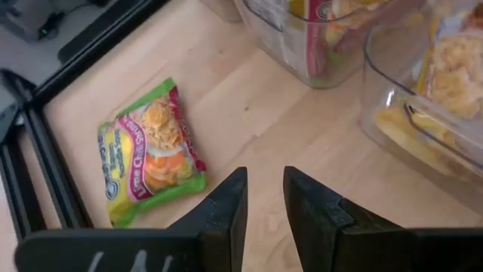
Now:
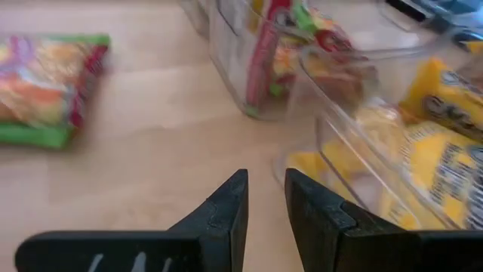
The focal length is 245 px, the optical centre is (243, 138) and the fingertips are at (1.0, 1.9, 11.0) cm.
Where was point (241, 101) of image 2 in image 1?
[305, 78]
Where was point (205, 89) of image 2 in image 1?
[268, 79]
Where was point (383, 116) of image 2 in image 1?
[467, 45]
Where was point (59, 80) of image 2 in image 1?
[173, 143]
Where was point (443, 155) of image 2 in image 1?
out of view
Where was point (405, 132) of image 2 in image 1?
out of view
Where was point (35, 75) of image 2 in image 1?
[159, 148]
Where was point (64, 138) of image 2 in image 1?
[204, 182]
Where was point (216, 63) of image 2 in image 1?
[265, 49]
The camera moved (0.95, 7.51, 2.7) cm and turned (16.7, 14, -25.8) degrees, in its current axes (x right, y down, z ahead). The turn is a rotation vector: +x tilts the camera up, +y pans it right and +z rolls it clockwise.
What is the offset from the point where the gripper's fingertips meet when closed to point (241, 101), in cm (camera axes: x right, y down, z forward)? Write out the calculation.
Match in image 1: (305, 78)
Lens distortion: small
With the camera's turn undone = (305, 78) rotated by (-16.7, -14, 25.8) degrees = (248, 168)
Disparity in y = 168 − 101 = 67 px
Pixels from centre = 168 − 138 = 30 px
Depth = (focal length × move down − pixels from centre × move ahead) / disparity = (245 × 7.51 − 30 × 2.7) / 67 = (1839.95 − 81) / 67 = 1758.95 / 67 = 26.3 cm
Right of the camera = (x − centre x) × depth / focal length = (241 − 243) × 26.3 / 245 = -0.2 cm
Down from the camera = (y − centre y) × depth / focal length = (101 − 138) × 26.3 / 245 = -4.0 cm
Offset = (right, down, depth) − fingertips = (-0.2, -4.0, 26.3) − (1.0, 1.9, 11.0) = (-1.2, -5.9, 15.3) cm
Between the fingers? no
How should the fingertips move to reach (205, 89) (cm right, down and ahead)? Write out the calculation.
Match in image 1: (268, 79)
Lens distortion: small
With the camera's turn undone = (268, 79) rotated by (-16.7, -14, 25.8) degrees = (216, 153)
Disparity in y = 153 − 89 = 64 px
Pixels from centre = 153 − 138 = 15 px
Depth = (focal length × move down − pixels from centre × move ahead) / disparity = (245 × 7.51 − 15 × 2.7) / 64 = (1839.95 − 40.5) / 64 = 1799.45 / 64 = 28.1 cm
Right of the camera = (x − centre x) × depth / focal length = (205 − 243) × 28.1 / 245 = -4.4 cm
Down from the camera = (y − centre y) × depth / focal length = (89 − 138) × 28.1 / 245 = -5.6 cm
Offset = (right, down, depth) − fingertips = (-4.4, -5.6, 28.1) − (1.0, 1.9, 11.0) = (-5.4, -7.5, 17.1) cm
Between the fingers? no
